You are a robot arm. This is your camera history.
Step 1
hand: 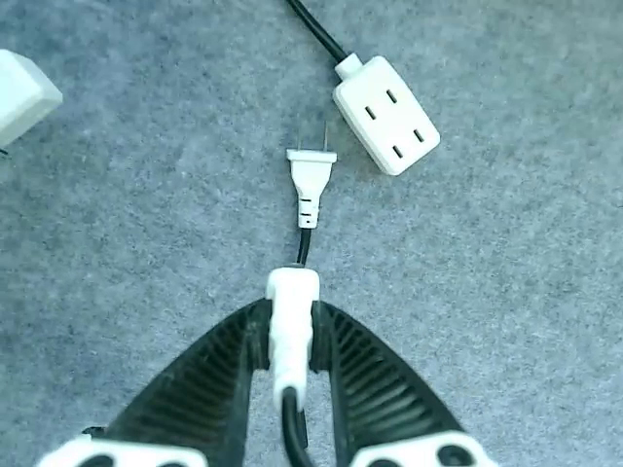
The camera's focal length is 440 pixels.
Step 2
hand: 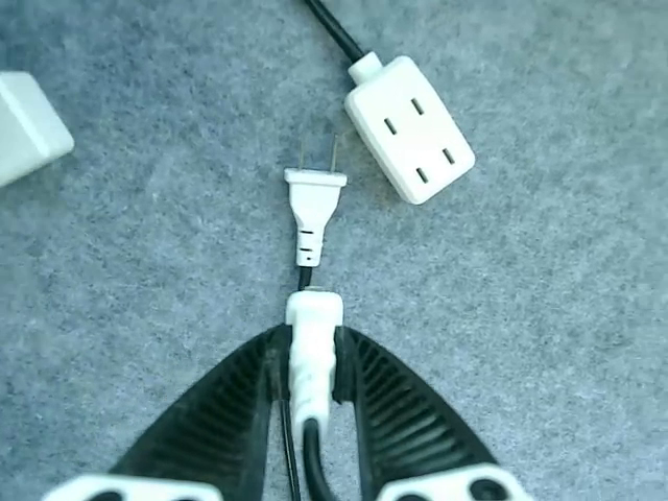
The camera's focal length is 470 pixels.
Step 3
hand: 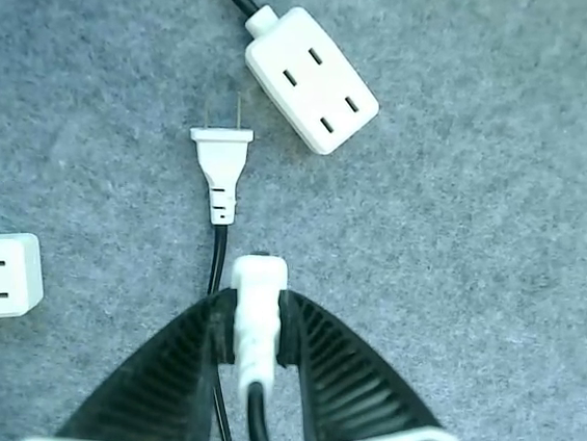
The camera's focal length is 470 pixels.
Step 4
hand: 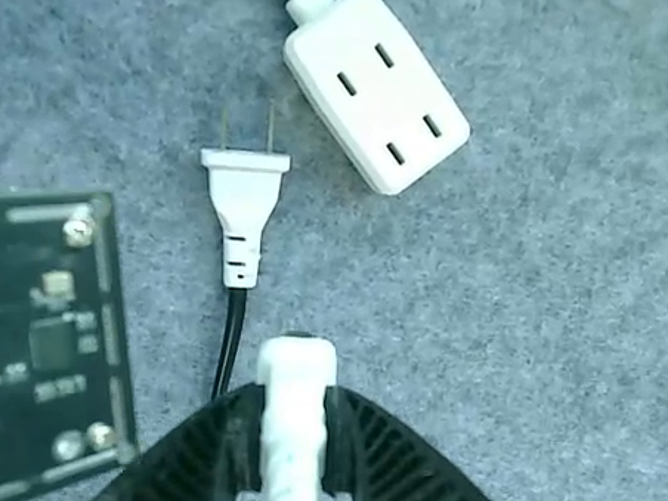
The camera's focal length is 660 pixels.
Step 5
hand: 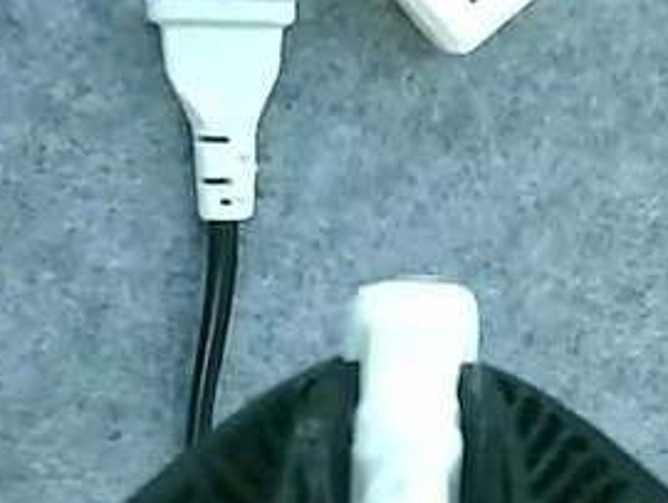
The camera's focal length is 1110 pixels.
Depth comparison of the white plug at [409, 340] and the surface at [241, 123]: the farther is the surface at [241, 123].
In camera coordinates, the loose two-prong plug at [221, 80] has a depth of 0.19 m.
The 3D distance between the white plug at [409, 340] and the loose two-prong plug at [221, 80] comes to 0.08 m.
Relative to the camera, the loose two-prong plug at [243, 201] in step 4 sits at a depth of 0.18 m.
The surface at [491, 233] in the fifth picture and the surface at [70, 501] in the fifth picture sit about 0.09 m from each other.
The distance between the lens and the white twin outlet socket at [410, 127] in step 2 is 0.17 m.
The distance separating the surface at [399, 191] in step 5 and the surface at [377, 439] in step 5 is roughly 0.10 m.
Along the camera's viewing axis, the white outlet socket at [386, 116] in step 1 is 0.20 m out.
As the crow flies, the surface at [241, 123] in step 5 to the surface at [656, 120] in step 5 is 0.08 m.
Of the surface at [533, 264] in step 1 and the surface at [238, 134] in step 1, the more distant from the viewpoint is the surface at [533, 264] in step 1.
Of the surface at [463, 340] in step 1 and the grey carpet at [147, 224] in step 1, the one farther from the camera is the surface at [463, 340] in step 1.
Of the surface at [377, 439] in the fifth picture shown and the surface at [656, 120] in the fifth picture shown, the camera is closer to the surface at [377, 439] in the fifth picture shown.
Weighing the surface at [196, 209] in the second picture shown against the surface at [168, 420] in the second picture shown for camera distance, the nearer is the surface at [168, 420] in the second picture shown.
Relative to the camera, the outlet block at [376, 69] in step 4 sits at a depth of 0.17 m.
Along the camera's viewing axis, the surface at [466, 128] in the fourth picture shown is 0.18 m out.
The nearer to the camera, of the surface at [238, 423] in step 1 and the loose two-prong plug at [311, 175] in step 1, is the surface at [238, 423] in step 1.
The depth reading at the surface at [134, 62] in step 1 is 0.20 m.
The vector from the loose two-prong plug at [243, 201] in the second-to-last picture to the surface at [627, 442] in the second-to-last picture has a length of 0.16 m.
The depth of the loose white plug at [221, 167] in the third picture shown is 0.18 m.
